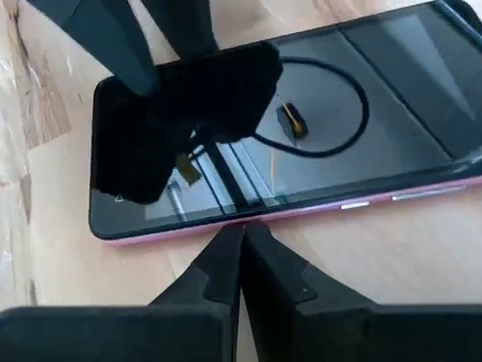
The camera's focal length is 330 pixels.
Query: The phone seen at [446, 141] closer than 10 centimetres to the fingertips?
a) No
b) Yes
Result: b
